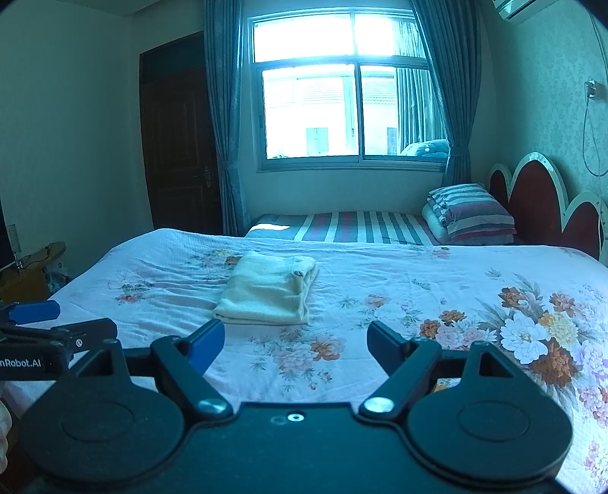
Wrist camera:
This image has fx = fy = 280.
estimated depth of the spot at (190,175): 8 ft
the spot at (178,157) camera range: 8 ft
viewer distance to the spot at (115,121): 7 ft
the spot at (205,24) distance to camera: 6 ft
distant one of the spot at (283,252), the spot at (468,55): the spot at (468,55)
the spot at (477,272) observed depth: 2 ft
